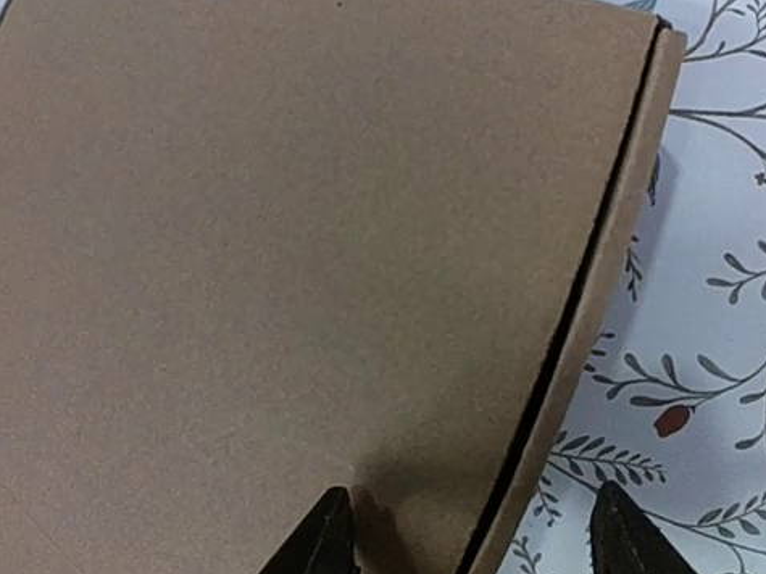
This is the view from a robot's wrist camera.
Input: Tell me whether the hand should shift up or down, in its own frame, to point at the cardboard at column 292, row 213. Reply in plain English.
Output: For pointing at the cardboard at column 292, row 213, the required vertical shift in the gripper's own frame is up.
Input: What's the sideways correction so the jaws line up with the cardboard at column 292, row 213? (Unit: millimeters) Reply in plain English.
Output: The lateral shift required before the jaws line up with the cardboard at column 292, row 213 is 37 mm left.
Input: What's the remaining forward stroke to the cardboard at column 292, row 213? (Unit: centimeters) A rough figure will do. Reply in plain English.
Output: To be level with the cardboard at column 292, row 213, the gripper must still advance 4 cm.
